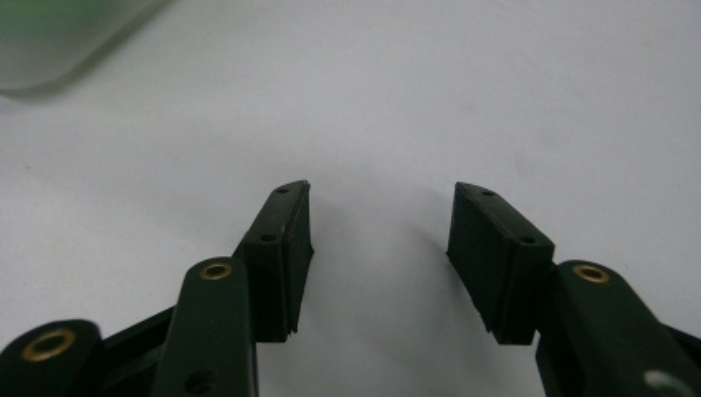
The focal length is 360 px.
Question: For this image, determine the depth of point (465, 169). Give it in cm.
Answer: about 12.9 centimeters

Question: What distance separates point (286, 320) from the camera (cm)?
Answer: about 7.4 centimeters

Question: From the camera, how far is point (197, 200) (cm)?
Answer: about 11.5 centimeters

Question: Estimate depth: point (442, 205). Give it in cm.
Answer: about 12.1 centimeters

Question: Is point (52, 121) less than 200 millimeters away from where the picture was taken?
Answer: yes

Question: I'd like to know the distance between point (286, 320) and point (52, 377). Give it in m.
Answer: about 0.038 meters

